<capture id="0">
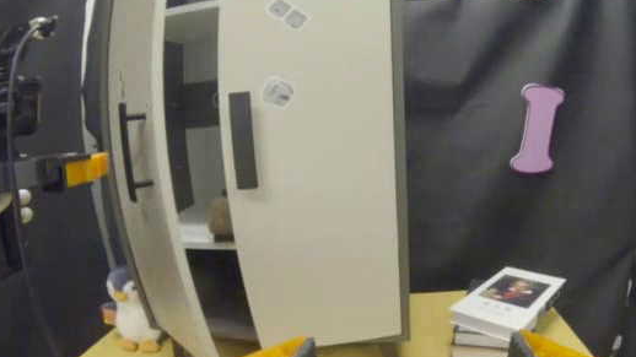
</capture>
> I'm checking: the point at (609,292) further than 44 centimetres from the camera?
Yes.
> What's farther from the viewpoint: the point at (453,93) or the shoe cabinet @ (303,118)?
The point at (453,93), by depth.
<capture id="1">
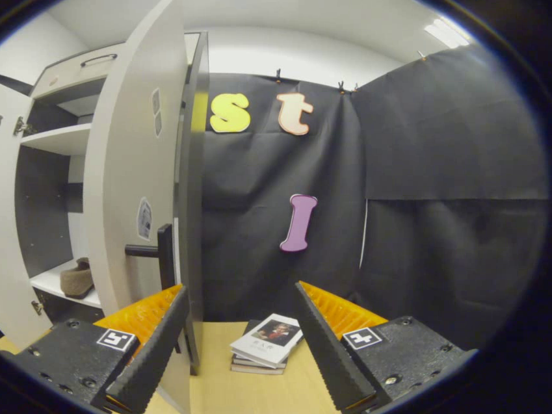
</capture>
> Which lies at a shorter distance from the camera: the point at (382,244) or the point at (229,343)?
The point at (229,343) is nearer the lens.
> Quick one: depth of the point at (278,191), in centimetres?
Approximately 93.8 centimetres.
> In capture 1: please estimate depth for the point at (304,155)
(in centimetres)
That's 97.8 centimetres.
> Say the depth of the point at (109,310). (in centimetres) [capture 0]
I'd estimate 85.5 centimetres.
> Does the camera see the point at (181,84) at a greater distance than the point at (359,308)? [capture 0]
Yes.
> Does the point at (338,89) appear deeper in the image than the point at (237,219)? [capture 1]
Yes.
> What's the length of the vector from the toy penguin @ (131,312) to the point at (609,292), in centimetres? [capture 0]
Estimated: 147.4 centimetres.
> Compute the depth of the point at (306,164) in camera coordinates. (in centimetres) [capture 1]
Looks like 96.9 centimetres.
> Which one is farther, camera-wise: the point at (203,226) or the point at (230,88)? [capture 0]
I'd go with the point at (203,226).
